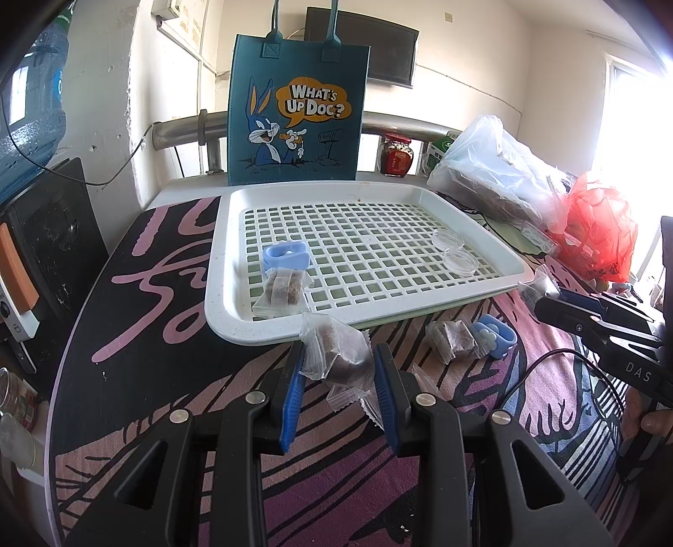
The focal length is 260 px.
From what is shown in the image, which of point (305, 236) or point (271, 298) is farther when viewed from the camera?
point (305, 236)

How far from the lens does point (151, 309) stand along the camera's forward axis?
0.589 ft

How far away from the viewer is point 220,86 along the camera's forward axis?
104.6 centimetres

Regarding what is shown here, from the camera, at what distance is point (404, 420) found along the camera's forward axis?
0.225 feet

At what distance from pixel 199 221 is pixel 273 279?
198mm

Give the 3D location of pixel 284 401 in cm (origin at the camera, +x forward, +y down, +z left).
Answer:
(7.4, 3.7, 1.7)

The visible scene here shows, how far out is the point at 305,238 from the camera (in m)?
0.271

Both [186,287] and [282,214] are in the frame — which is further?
[282,214]

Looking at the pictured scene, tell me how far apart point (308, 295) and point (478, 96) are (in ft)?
7.611

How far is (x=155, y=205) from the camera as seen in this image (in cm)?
35.2

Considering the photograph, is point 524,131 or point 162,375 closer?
point 162,375

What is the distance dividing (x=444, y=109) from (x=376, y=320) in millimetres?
2059

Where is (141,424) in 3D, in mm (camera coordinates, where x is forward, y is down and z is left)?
(108, 88, 122)

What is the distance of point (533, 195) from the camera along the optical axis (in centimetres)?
38.7

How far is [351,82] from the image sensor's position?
38.0 centimetres

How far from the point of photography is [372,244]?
0.277 m

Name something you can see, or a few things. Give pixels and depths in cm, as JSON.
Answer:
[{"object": "brown packet", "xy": [340, 349], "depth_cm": 10.3}]

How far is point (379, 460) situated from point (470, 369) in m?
0.101
